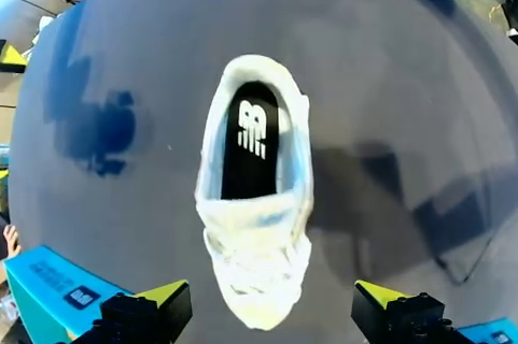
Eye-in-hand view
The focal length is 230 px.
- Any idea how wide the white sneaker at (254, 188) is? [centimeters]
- 8.6 cm
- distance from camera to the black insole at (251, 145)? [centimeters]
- 22.5 cm
